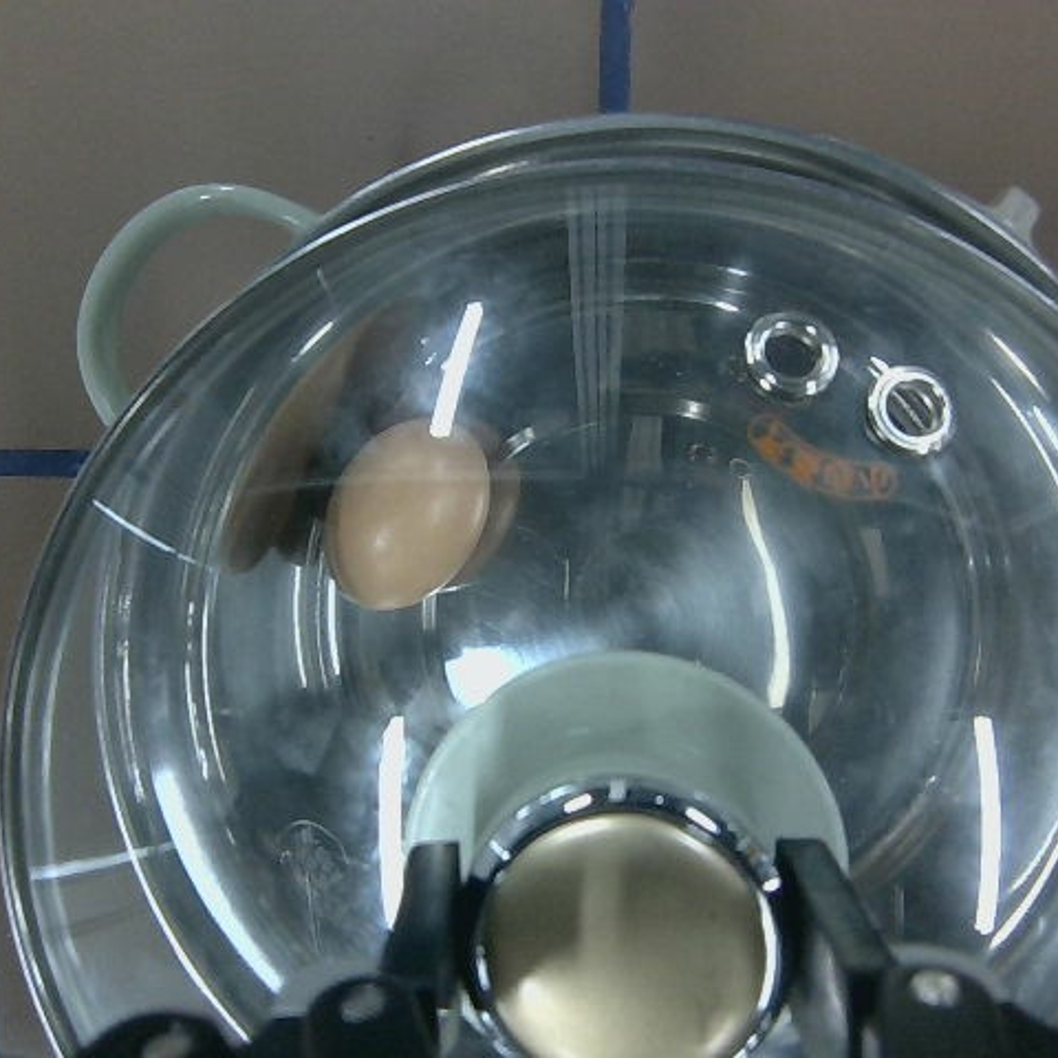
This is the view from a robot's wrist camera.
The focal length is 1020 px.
> With image x growing to the right, if the target is the egg near column 406, row 519 and the gripper is at the lid, is the error (target x minus gripper x) negative or positive?
negative
> If the lid were packed so it is in the same image column as the egg near column 406, row 519, would that mean pushing it right?
no
